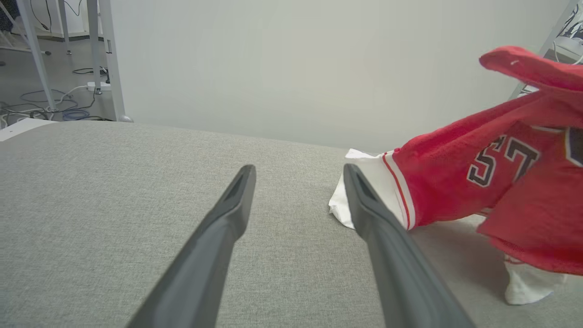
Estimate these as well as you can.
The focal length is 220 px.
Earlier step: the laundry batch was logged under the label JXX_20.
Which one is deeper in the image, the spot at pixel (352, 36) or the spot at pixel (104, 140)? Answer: the spot at pixel (352, 36)
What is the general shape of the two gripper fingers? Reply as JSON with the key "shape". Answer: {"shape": "long and tapered"}
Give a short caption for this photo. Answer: Gripper facing a red jersey on a grey surface
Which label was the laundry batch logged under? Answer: JXX_20
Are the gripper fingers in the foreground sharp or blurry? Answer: Somewhat blurry
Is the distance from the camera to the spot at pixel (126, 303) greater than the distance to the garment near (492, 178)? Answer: no
